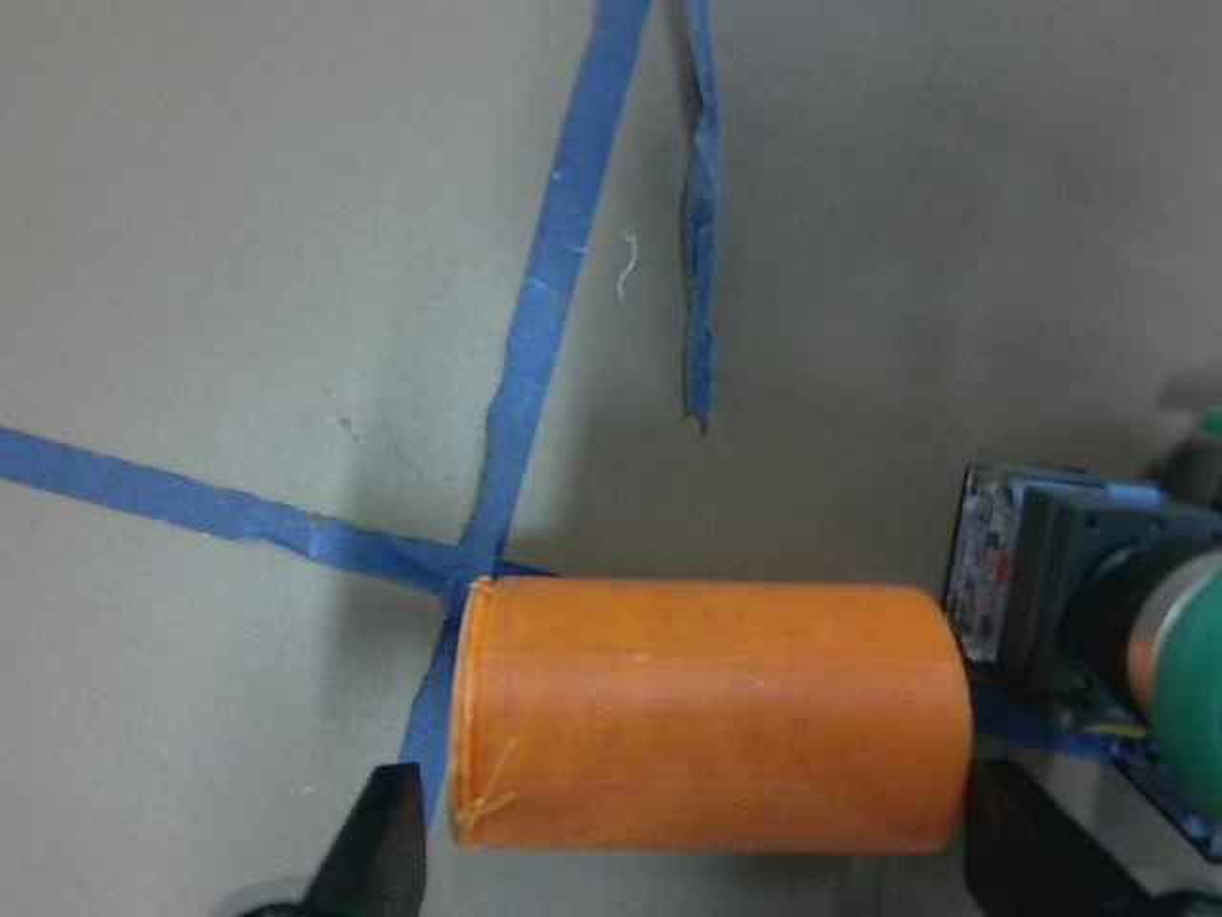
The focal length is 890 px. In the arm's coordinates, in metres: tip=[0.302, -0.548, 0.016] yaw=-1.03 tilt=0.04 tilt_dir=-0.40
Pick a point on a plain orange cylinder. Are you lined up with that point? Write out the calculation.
Plain orange cylinder: pixel (707, 711)
Going straight down, the gripper lands at: (684, 779)
Gap right in the picture ~ 0.002 m
Gap up in the picture ~ 0.020 m
Picture right, in the arm's axes = (cos(yaw), sin(yaw)) = (cos(-1.03), sin(-1.03)) = (0.515, -0.857)
Picture up, in the arm's axes = (-sin(yaw), cos(yaw)) = (0.857, 0.515)
Move = gap right * picture right + gap up * picture up = 0.002 * (0.515, -0.857) + 0.020 * (0.857, 0.515) = (0.018, 0.009) m
New position = tip + move = (0.302, -0.548) + (0.018, 0.009) = (0.320, -0.539) m
Length of the move = sqrt(0.018**2 + 0.009**2) = 0.02012 m
Lined up (within 0.02 m)? 0.02012 >= 0.02, so no
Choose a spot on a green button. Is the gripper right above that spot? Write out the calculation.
Green button: pixel (1188, 667)
Going straight down, the gripper lands at: (684, 779)
Gap right in the picture ~ 0.054 m
Gap up in the picture ~ 0.037 m
Picture right, in the arm's axes = (cos(yaw), sin(yaw)) = (cos(-1.03), sin(-1.03)) = (0.515, -0.857)
Picture up, in the arm's axes = (-sin(yaw), cos(yaw)) = (0.857, 0.515)
Move = gap right * picture right + gap up * picture up = 0.054 * (0.515, -0.857) + 0.037 * (0.857, 0.515) = (0.060, -0.027) m
New position = tip + move = (0.302, -0.548) + (0.060, -0.027) = (0.362, -0.575) m
Length of the move = sqrt(0.060**2 + (-0.027)**2) = 0.066 m
Lined up (within 0.02 m)? 0.066 >= 0.02, so no
